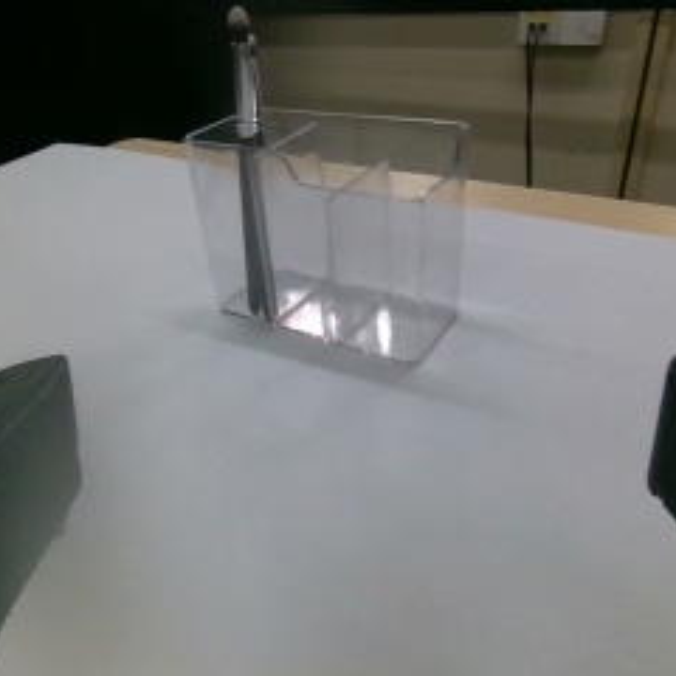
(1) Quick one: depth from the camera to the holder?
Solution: 0.276 m
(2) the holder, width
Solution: 0.131 m
